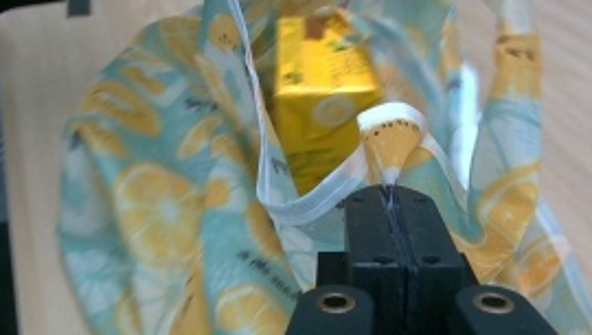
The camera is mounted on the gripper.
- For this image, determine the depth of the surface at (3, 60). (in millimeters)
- 405 mm.
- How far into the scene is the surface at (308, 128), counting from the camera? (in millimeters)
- 188 mm.
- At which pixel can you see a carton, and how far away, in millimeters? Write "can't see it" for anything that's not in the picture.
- (323, 97), 180 mm
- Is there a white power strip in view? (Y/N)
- N.
